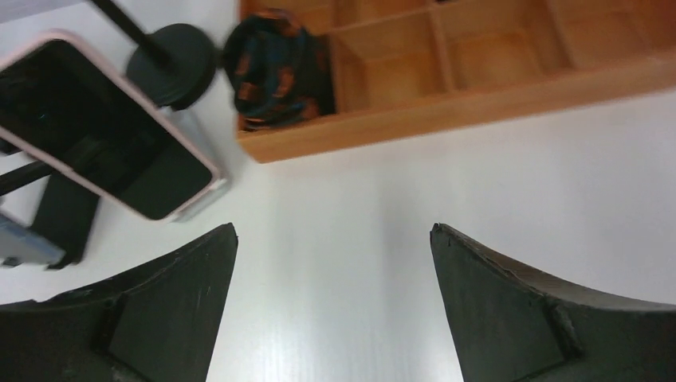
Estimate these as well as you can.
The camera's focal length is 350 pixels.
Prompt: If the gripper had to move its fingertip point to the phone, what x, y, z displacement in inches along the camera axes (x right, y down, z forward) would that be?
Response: (-6.5, -2.5, 2.8)

